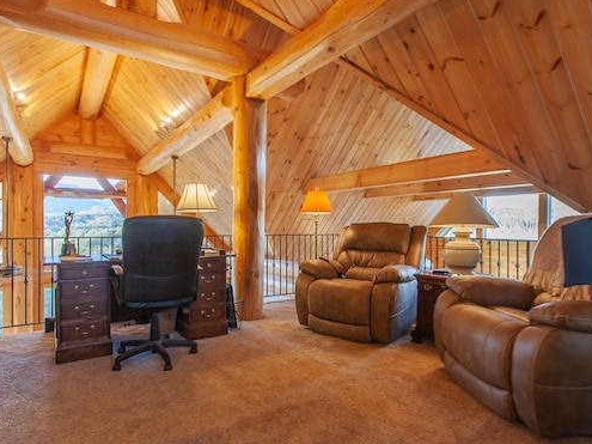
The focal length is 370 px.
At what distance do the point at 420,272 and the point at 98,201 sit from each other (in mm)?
9967

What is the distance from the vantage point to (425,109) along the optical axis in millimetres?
3113

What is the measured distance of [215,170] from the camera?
6612 mm

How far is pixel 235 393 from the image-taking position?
209 centimetres

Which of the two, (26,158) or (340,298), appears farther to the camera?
(26,158)

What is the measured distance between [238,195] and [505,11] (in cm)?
258

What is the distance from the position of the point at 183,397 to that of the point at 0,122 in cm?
438

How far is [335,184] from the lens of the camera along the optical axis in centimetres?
589

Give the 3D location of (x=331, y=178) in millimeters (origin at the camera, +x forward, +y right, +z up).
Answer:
(5957, 575, 687)

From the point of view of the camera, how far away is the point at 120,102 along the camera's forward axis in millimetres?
7013

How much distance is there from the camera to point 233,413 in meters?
1.86

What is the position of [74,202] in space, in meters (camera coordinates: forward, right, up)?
(9.85, -5.95, 0.51)

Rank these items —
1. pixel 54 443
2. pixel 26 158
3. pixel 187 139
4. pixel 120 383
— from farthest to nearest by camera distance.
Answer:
pixel 26 158 → pixel 187 139 → pixel 120 383 → pixel 54 443

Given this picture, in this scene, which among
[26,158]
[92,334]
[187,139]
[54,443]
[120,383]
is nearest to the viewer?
[54,443]

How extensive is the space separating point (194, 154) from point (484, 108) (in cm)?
525

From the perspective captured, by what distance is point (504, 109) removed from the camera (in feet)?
8.64

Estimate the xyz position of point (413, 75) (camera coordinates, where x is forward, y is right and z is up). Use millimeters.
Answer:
(2967, 929, 1155)

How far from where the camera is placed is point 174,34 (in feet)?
10.9

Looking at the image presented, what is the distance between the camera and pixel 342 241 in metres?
3.86

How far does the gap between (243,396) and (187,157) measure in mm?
5857

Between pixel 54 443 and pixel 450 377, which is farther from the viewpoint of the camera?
pixel 450 377

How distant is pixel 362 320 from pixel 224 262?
1.30 metres

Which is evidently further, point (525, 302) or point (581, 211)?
point (581, 211)
